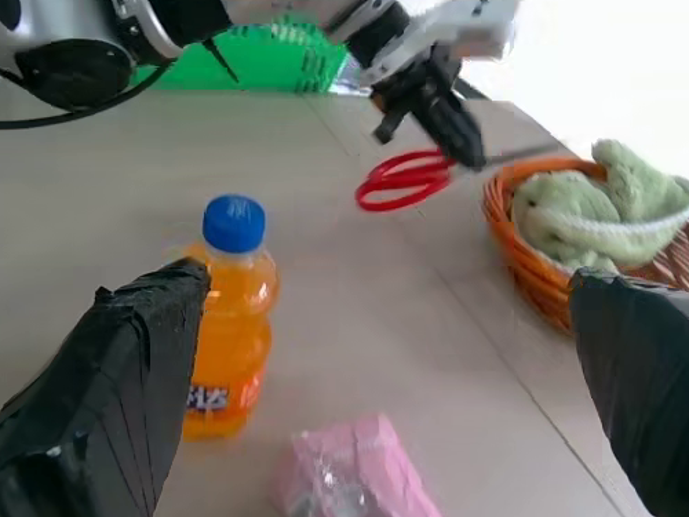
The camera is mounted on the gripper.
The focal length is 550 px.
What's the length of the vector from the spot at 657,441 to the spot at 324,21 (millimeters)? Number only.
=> 322
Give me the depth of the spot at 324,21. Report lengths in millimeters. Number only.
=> 339
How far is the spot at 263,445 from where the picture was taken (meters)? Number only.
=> 0.328
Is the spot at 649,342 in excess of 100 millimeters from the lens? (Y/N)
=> N.
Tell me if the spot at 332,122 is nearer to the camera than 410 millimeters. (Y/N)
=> N.
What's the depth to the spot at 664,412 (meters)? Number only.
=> 0.072
